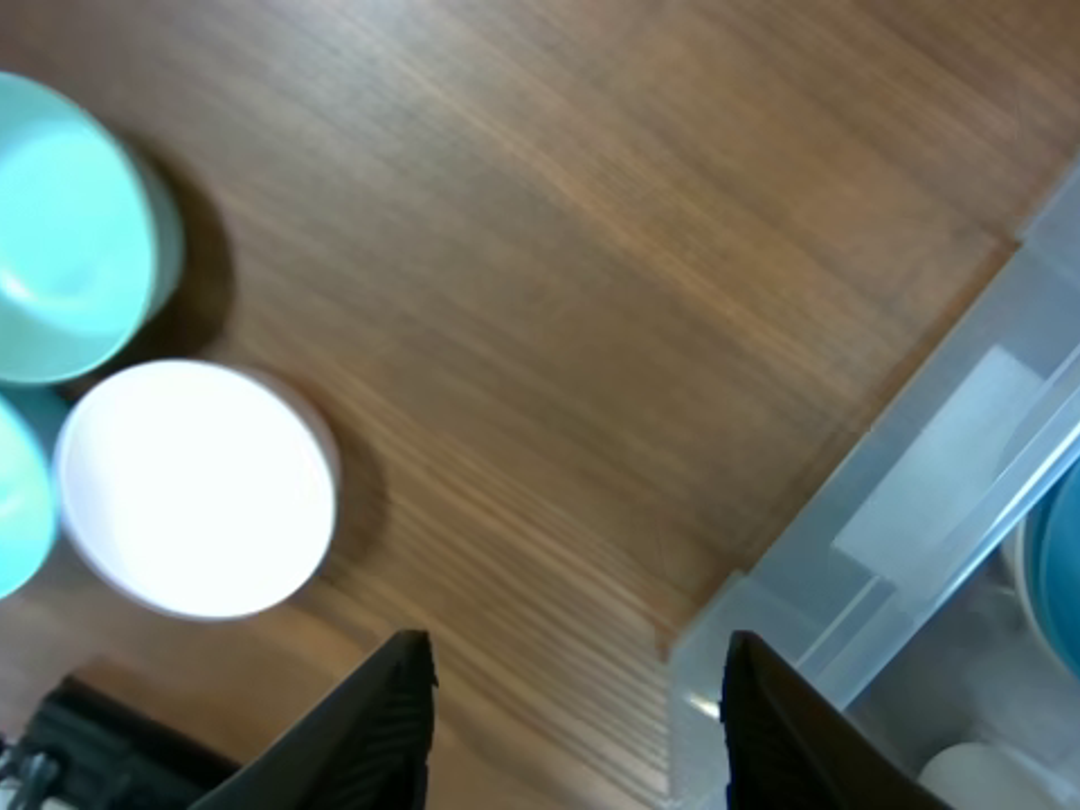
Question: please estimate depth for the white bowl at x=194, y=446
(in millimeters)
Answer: 326

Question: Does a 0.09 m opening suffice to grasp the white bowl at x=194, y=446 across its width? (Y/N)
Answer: N

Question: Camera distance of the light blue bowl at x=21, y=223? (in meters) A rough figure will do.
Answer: 0.33

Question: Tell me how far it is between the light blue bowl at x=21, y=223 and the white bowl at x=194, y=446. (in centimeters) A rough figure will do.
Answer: 13

